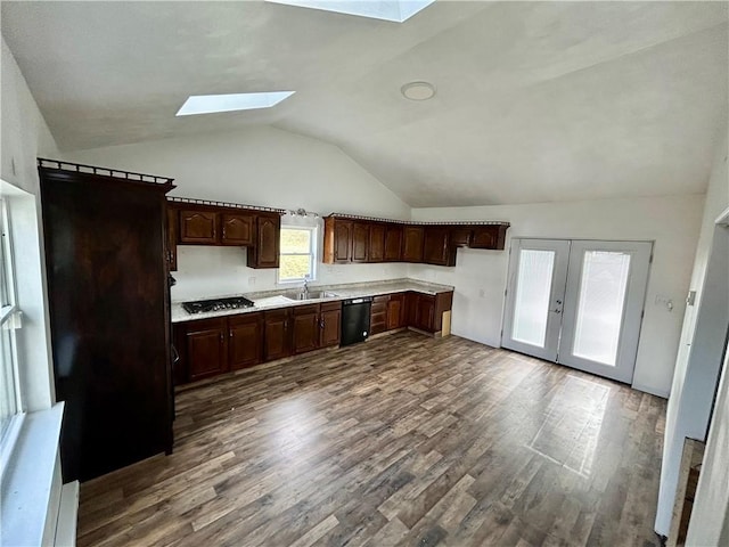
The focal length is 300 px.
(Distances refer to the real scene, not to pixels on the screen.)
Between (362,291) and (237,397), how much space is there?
2840 mm

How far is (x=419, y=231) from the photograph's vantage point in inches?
242

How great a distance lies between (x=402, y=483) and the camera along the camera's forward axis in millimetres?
2338

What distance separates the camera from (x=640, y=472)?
2576 mm

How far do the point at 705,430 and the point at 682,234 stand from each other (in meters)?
2.90

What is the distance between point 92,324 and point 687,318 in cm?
488

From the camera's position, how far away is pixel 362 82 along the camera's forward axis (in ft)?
9.33

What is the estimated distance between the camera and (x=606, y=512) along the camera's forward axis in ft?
7.16

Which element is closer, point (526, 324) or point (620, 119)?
point (620, 119)

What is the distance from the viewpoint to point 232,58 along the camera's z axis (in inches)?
63.6

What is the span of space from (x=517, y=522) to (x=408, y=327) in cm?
418

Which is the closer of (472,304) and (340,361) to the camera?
(340,361)

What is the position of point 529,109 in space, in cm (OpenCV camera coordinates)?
(162, -161, 298)

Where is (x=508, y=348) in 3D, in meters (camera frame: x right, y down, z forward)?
(2.49, 1.29, 5.23)

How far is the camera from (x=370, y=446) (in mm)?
2734

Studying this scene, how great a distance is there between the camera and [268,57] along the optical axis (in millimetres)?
1708

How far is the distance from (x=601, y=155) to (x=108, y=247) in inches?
186

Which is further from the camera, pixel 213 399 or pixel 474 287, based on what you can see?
pixel 474 287

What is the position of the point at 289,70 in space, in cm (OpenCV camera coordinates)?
(-49, -133, 198)

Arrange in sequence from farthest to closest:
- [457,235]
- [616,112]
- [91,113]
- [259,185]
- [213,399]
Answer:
[457,235], [259,185], [213,399], [616,112], [91,113]

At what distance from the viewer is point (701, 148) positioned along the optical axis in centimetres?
289

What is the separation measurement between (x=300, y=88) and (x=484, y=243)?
12.9ft

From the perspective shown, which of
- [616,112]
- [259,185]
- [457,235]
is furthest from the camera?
[457,235]
